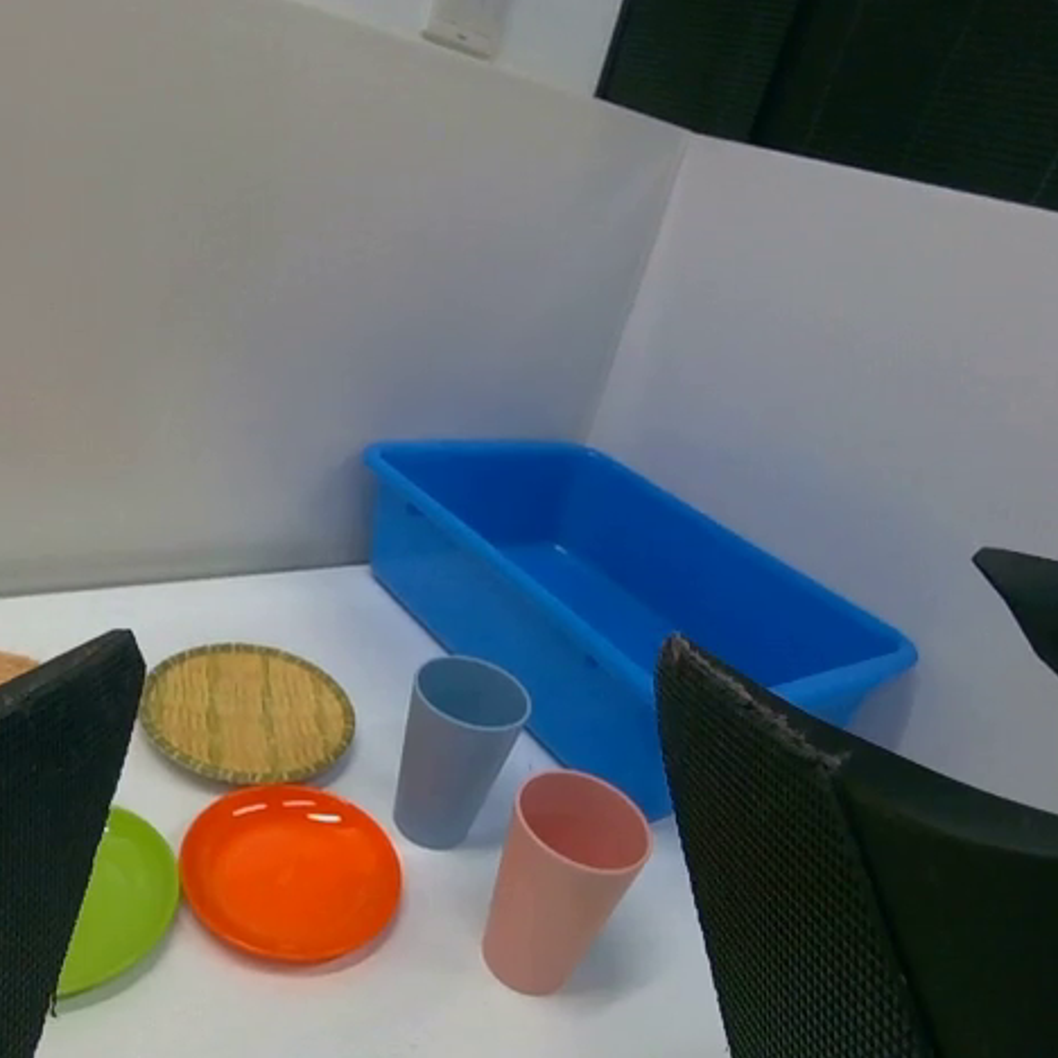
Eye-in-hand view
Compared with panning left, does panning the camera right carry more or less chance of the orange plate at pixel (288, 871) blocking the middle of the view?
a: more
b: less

b

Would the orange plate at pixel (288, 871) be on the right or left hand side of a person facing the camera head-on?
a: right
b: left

a

